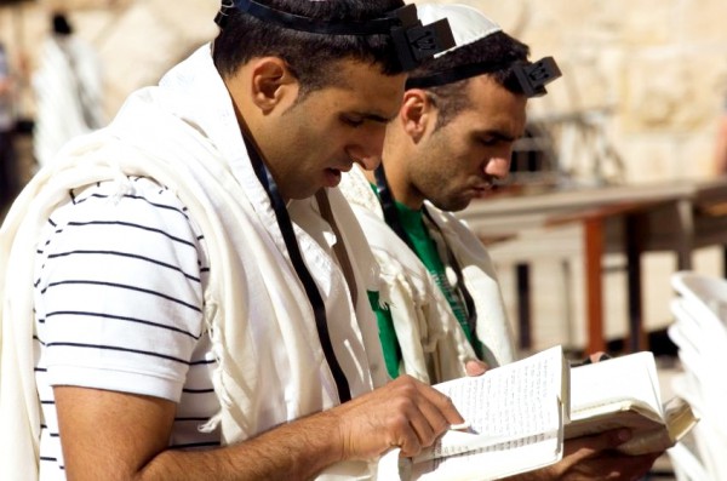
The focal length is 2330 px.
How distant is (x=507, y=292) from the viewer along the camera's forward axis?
13.9 meters

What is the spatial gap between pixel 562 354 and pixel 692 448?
6.81 ft

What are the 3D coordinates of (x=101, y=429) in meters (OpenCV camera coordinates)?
(-0.32, 0.23, 2.82)

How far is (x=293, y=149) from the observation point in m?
3.24

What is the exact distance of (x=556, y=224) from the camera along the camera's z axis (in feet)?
28.2

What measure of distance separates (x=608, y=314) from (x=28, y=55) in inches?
225

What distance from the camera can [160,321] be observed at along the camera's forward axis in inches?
114

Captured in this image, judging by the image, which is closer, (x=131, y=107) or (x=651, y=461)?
(x=131, y=107)

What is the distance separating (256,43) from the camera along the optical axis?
3237 millimetres

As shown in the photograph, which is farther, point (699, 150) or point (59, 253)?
point (699, 150)

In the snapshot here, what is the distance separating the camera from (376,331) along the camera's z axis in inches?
143

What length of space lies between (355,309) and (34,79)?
12.7m

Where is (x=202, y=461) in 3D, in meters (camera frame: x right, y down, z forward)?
(-0.20, 0.28, 2.95)

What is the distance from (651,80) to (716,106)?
1.34ft

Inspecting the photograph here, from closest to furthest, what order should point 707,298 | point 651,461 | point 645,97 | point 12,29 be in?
1. point 651,461
2. point 707,298
3. point 645,97
4. point 12,29

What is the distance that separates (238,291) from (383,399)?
0.26m

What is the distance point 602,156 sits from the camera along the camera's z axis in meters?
13.7

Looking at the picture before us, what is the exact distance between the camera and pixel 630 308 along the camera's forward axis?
364 inches

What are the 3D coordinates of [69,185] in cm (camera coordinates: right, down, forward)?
(-39, -7, 308)

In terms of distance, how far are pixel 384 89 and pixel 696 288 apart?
1.83 metres

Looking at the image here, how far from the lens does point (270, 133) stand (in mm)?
3242

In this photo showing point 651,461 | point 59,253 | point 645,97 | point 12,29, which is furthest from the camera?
point 12,29

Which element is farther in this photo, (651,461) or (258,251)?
(651,461)
